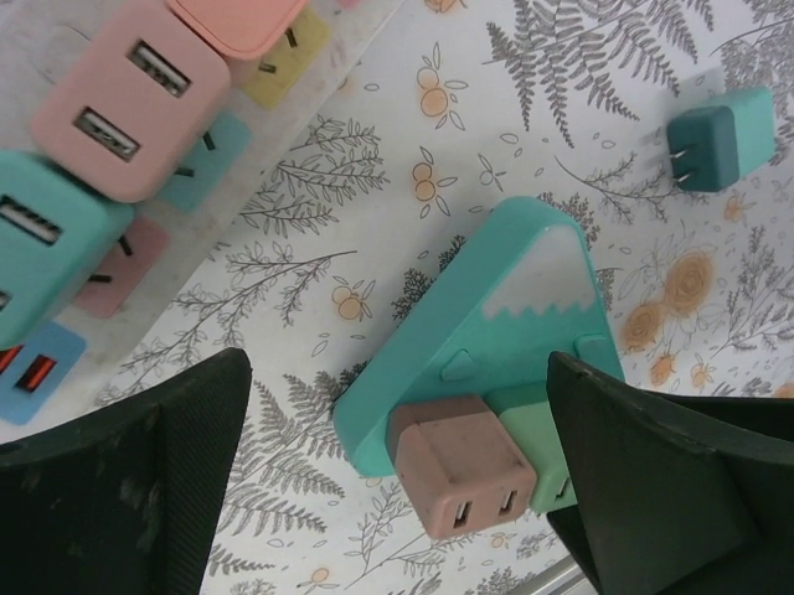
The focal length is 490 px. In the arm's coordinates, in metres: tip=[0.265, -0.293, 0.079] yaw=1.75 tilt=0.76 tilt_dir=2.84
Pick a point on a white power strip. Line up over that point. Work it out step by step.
White power strip: pixel (45, 34)
Where the gripper would land: (333, 310)
Error right in the image ≈ -0.088 m
Error up in the image ≈ 0.093 m
Image right, in the arm's axes = (cos(yaw), sin(yaw)) = (cos(1.75), sin(1.75)) = (-0.178, 0.984)
Image up, in the arm's axes = (-sin(yaw), cos(yaw)) = (-0.984, -0.178)
Move = error right * image right + error up * image up = -0.088 * (-0.178, 0.984) + 0.093 * (-0.984, -0.178) = (-0.076, -0.103) m
Target = tip + move = (0.265, -0.293) + (-0.076, -0.103) = (0.189, -0.396) m
Distance to move = sqrt((-0.076)^2 + (-0.103)^2) = 0.128 m
Lined up before moving (within 0.02 m)? 0.128 >= 0.02, so no
